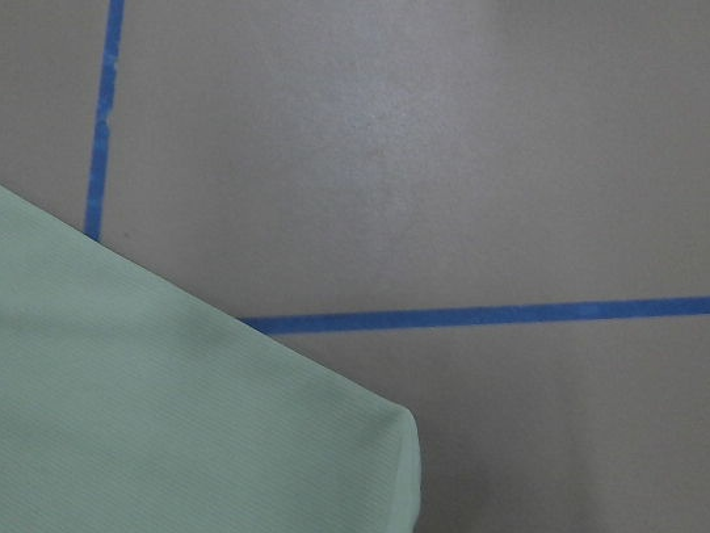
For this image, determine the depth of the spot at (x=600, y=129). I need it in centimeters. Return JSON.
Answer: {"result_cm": 36.6}
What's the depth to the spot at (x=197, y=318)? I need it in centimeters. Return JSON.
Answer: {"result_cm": 33.6}
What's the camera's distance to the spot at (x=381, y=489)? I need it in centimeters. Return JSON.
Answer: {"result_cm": 30.9}
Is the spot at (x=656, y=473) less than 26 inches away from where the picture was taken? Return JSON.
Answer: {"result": true}
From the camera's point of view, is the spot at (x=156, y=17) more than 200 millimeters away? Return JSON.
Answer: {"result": true}
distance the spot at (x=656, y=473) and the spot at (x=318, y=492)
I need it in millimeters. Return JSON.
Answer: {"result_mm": 172}
